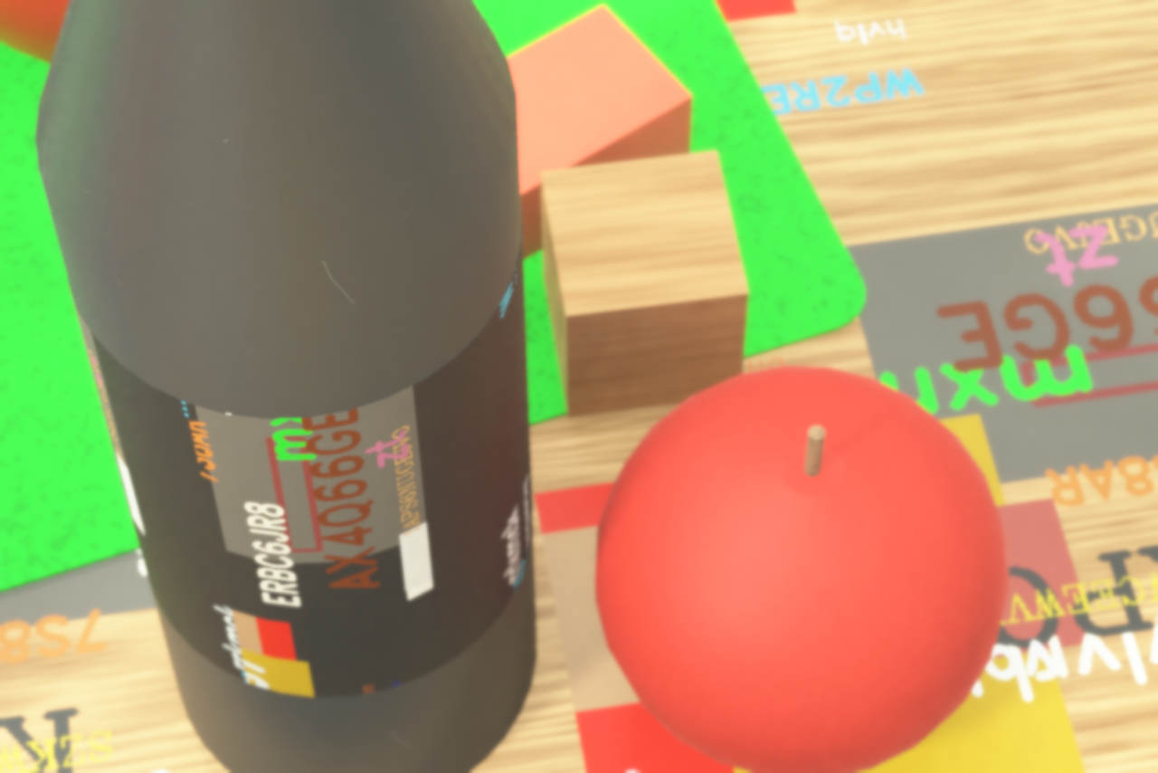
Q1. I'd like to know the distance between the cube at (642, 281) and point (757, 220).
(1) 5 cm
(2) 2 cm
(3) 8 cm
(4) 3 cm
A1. 1

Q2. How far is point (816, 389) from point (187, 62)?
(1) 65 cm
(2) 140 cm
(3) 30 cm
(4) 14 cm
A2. 4

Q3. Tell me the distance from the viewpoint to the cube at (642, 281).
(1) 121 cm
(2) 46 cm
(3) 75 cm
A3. 2

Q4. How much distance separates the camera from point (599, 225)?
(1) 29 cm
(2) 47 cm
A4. 2

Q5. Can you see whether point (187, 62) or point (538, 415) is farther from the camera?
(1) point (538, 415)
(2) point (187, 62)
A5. 1

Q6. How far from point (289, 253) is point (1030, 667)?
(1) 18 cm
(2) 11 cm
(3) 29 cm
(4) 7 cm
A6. 1

